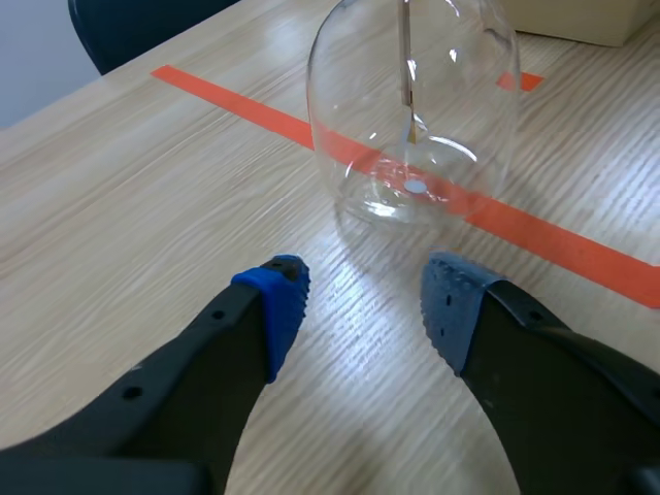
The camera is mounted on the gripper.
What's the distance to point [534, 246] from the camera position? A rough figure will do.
Roughly 0.18 meters from the viewpoint.

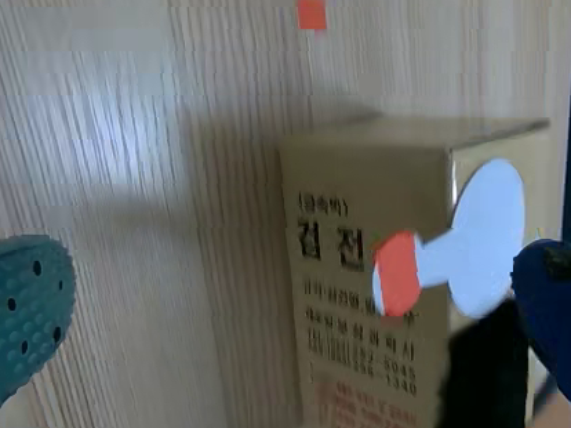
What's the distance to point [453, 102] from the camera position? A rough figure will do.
Roughly 0.37 meters from the viewpoint.

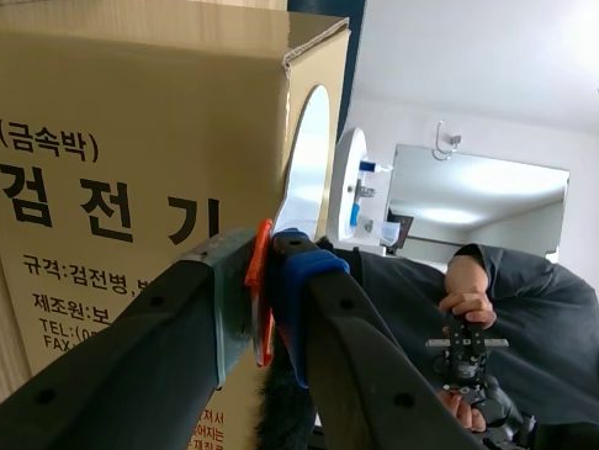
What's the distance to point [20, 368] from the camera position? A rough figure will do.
Roughly 0.19 meters from the viewpoint.

